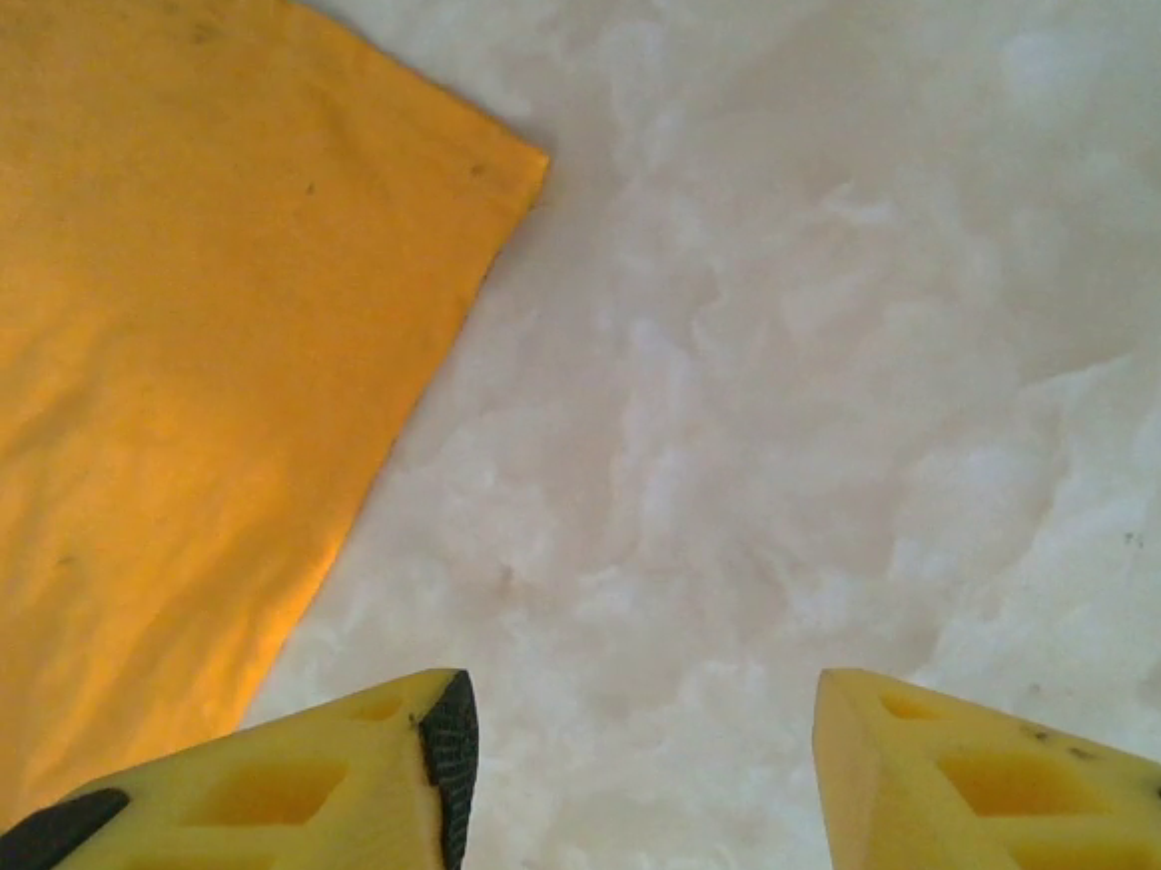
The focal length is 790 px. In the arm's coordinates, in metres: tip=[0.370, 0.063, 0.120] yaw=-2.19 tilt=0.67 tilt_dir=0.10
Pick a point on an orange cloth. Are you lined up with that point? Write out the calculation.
Orange cloth: pixel (254, 222)
Where the gripper would land if lowered straight down: (849, 569)
Error right in the image ≈ -0.207 m
Error up in the image ≈ 0.110 m
Image right, in the arm's axes = (cos(yaw), sin(yaw)) = (cos(-2.19), sin(-2.19)) = (-0.580, -0.814)
Image up, in the arm's axes = (-sin(yaw), cos(yaw)) = (0.814, -0.580)
Move = error right × image right + error up × image up = -0.207 × (-0.580, -0.814) + 0.110 × (0.814, -0.580) = (0.210, 0.105) m
New position = tip + move = (0.370, 0.063) + (0.210, 0.105) = (0.580, 0.168) m
Length of the move = √(0.210² + 0.105²) = 0.235 m
Lined up (within 0.02 m)? 0.235 ≥ 0.02, so no
